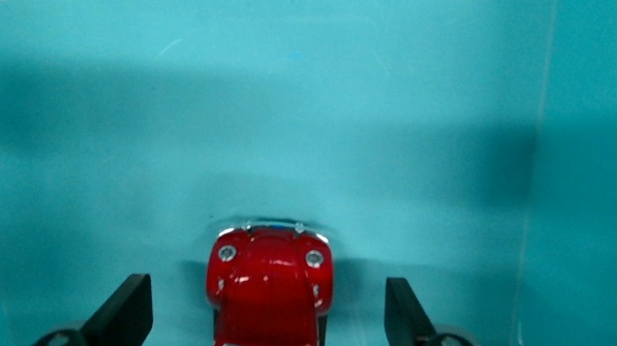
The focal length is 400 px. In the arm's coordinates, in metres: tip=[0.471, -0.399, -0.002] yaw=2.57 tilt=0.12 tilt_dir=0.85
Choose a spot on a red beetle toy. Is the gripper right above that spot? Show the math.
Red beetle toy: pixel (268, 299)
Spot straight below the gripper: (271, 285)
Offset right in the image ≈ 0.001 m
Offset up in the image ≈ 0.009 m (measured in the arm's xy plane; from this camera angle, the point appears below the landing spot)
Image right, in the arm's axes = (cos(yaw), sin(yaw)) = (cos(2.57), sin(2.57)) = (-0.841, 0.541)
Image up, in the arm's axes = (-sin(yaw), cos(yaw)) = (-0.541, -0.841)
Move = offset right * image right + offset up * image up = 0.001 * (-0.841, 0.541) + 0.009 * (-0.541, -0.841) = (-0.006, -0.007) m
Goal = tip + move = (0.471, -0.399) + (-0.006, -0.007) = (0.465, -0.406) m
Distance to move = sqrt((-0.006)^2 + (-0.007)^2) = 0.009 m
Lined up (within 0.02 m)? 0.009 < 0.02, so yes
